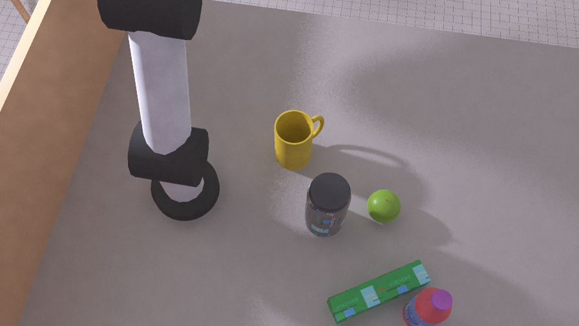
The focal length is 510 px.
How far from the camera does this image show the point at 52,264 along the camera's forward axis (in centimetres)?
95.0

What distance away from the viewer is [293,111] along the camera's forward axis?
960 millimetres

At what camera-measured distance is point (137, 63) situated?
0.710m

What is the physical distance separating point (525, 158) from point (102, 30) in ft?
2.977

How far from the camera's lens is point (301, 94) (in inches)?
43.68

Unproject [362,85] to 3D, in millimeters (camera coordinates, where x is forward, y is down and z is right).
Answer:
(1121, -170, 160)

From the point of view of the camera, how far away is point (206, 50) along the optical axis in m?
1.156

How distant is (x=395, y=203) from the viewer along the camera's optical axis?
3.110 ft

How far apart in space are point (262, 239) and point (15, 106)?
1.559 ft

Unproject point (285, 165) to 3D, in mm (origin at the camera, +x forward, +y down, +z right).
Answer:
(1020, 4, -8)

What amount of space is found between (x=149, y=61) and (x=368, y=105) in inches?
21.17

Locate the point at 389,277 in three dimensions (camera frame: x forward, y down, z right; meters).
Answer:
(0.904, 0.202, 0.175)

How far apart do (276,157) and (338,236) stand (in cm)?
19.7

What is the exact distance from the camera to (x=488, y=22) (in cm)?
229.5

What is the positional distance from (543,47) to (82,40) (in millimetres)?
990

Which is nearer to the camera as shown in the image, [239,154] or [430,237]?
[430,237]

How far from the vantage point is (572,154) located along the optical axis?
3.461 ft

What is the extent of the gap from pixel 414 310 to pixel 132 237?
52.7 cm

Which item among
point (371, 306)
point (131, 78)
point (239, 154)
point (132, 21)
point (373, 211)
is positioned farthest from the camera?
point (131, 78)

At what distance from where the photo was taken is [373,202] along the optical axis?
0.953 meters

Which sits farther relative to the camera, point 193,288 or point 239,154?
point 239,154

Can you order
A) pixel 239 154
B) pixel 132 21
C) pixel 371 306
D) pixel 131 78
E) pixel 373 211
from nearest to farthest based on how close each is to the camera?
1. pixel 132 21
2. pixel 371 306
3. pixel 373 211
4. pixel 239 154
5. pixel 131 78

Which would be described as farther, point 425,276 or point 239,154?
point 239,154
